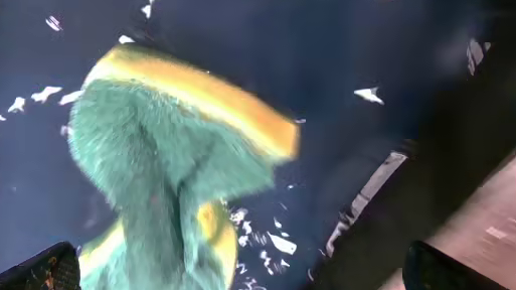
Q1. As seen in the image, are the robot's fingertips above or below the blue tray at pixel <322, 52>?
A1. Below.

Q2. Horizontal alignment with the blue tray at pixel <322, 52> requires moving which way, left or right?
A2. Right.

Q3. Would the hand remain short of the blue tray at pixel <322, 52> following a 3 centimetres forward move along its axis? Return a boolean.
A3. True

